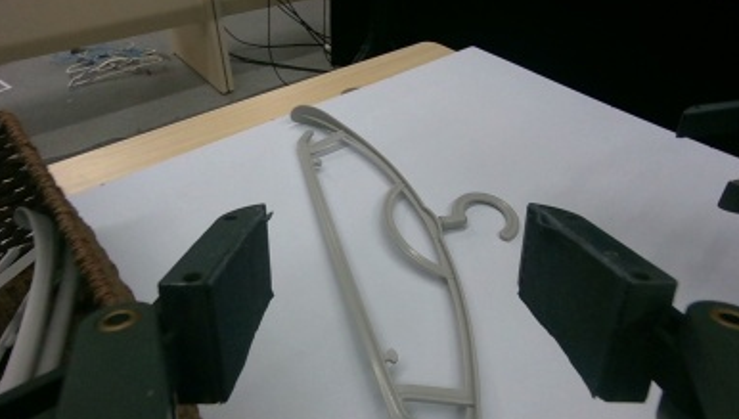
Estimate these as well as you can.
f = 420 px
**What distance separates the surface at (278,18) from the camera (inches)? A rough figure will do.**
90 in.

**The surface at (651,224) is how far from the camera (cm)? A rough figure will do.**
42 cm.

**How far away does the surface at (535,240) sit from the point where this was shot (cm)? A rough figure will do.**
10 cm.

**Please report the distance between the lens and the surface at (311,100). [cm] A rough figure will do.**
59 cm.

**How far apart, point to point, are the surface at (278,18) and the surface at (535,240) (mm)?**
2509 mm.

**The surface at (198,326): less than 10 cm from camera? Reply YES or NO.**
YES.

